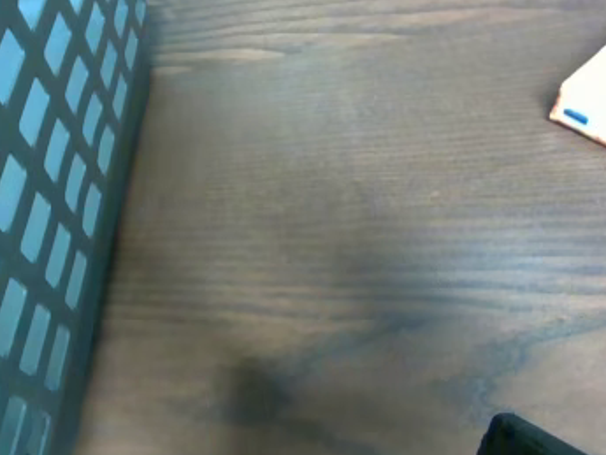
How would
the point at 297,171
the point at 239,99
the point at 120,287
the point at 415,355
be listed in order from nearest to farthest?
the point at 415,355 → the point at 120,287 → the point at 297,171 → the point at 239,99

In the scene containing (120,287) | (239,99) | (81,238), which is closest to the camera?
(81,238)

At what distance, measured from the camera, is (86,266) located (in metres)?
0.242

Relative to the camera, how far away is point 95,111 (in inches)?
9.86

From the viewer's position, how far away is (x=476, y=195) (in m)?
0.295

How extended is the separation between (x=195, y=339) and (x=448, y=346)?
0.372ft

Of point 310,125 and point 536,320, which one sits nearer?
point 536,320

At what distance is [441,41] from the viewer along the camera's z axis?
35.0 cm

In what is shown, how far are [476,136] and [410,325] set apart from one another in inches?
4.38

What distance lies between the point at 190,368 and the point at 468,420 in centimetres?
12.1

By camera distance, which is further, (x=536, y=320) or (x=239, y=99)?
(x=239, y=99)

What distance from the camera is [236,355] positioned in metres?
0.263

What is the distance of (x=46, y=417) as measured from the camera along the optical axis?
205 millimetres

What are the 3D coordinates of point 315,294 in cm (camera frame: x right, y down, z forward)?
(0.5, 3.2, 27.5)

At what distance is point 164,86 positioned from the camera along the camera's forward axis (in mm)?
356

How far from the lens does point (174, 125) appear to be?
1.106 ft

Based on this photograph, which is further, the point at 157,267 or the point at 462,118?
the point at 462,118

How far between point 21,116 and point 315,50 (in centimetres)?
21.3

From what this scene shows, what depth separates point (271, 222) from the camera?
0.297m

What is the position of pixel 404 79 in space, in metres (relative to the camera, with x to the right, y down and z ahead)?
(0.055, -0.083, 0.337)

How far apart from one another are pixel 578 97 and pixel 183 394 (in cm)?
23.0

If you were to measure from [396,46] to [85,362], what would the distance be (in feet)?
0.820

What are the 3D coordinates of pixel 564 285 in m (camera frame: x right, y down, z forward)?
(0.112, 0.026, 0.268)
